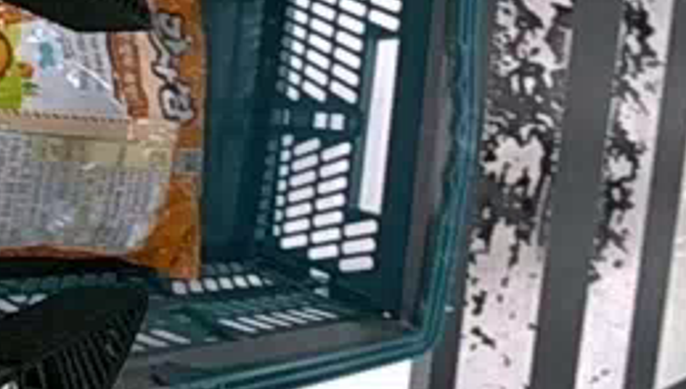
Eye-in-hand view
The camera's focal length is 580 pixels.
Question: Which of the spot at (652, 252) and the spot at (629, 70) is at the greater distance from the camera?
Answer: The spot at (652, 252)

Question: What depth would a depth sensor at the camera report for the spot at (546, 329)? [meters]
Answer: 2.07 m

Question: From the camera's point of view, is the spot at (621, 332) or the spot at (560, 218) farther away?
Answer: The spot at (621, 332)

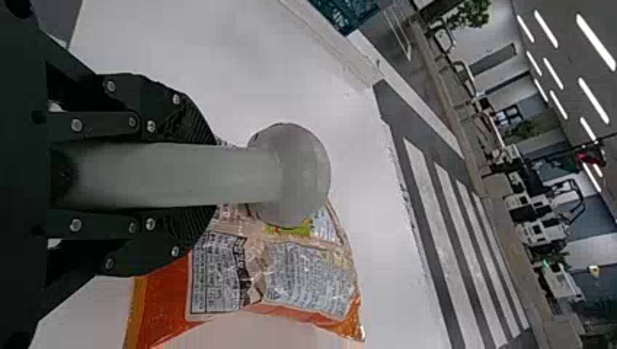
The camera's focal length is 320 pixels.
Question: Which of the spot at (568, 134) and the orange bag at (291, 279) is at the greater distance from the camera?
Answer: The spot at (568, 134)

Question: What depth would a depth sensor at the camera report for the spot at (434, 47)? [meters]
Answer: 8.38 m

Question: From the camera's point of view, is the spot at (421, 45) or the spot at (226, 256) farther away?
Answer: The spot at (421, 45)

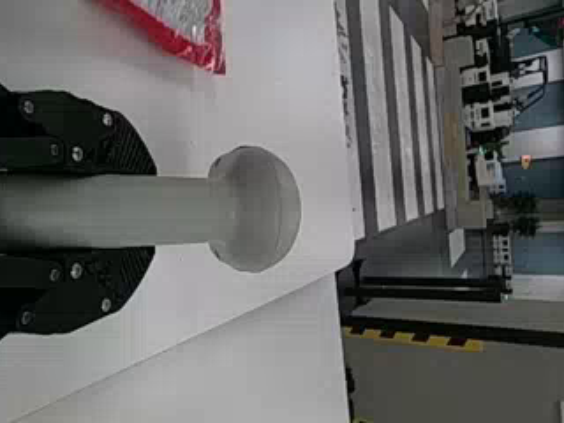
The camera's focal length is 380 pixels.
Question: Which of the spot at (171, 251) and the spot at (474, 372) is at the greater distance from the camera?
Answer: The spot at (474, 372)

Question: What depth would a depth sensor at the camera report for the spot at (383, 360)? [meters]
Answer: 2.32 m

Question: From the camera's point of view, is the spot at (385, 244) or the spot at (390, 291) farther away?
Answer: The spot at (385, 244)

